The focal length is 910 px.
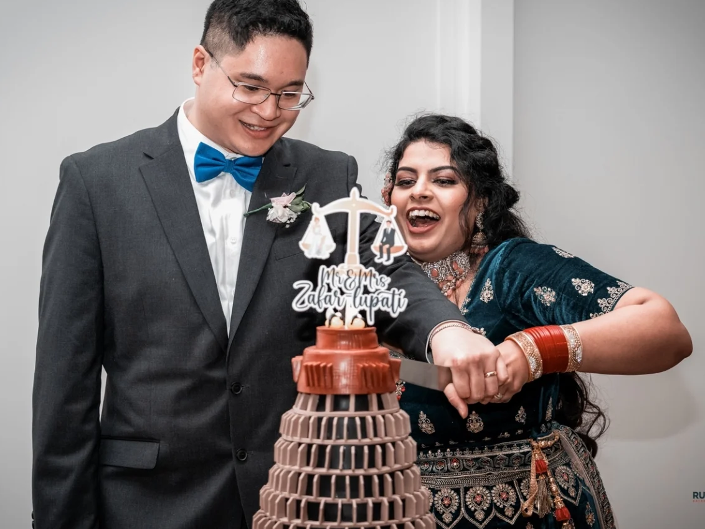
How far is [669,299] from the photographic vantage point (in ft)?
12.0

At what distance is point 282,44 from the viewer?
1.91 m

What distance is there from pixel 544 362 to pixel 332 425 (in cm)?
69

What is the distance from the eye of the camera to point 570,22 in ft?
11.6

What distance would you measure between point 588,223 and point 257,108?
204 centimetres

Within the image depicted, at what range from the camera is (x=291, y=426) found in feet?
4.34

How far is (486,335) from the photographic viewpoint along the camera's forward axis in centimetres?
212

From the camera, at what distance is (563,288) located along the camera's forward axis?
2008 mm

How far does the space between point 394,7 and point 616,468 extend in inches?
79.5

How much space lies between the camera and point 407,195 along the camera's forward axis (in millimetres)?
2337

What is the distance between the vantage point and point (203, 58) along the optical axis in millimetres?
2021

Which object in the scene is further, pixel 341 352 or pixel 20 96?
pixel 20 96

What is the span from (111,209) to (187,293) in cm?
25

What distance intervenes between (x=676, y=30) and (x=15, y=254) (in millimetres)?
2644

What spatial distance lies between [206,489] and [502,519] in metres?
0.66

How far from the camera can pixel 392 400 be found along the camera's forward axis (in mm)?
1376

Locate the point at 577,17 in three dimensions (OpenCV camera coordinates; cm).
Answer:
(88, -97, 354)

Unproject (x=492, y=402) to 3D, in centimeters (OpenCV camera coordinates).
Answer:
(31, 30, 197)

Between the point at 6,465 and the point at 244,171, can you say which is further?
the point at 6,465

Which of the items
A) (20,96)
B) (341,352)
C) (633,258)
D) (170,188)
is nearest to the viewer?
(341,352)

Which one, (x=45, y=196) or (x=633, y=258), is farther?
(x=633, y=258)

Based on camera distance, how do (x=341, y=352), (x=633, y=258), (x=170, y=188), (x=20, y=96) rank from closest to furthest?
(x=341, y=352) → (x=170, y=188) → (x=20, y=96) → (x=633, y=258)

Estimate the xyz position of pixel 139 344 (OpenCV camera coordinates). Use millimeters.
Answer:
(-448, 170, 1917)
